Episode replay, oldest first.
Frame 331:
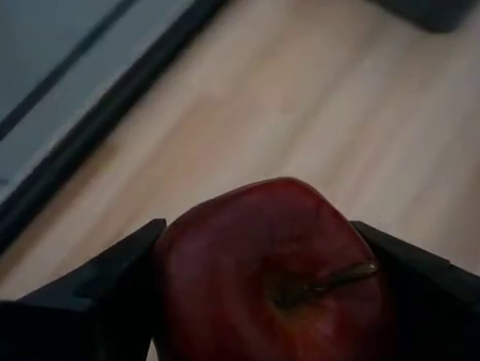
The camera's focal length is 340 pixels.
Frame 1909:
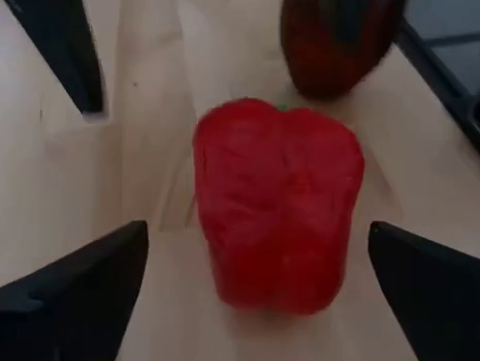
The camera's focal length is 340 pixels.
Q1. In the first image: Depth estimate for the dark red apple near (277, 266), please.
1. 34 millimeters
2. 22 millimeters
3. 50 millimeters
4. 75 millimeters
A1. 4

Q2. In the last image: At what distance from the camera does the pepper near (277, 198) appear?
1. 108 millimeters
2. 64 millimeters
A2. 1

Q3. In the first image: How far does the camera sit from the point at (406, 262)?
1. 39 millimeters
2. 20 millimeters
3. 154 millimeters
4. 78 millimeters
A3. 4

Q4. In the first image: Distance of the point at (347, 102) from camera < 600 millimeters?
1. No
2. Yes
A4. 2

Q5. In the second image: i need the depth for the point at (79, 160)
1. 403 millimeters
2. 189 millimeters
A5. 2

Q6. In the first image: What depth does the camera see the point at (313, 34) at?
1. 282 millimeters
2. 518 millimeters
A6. 1

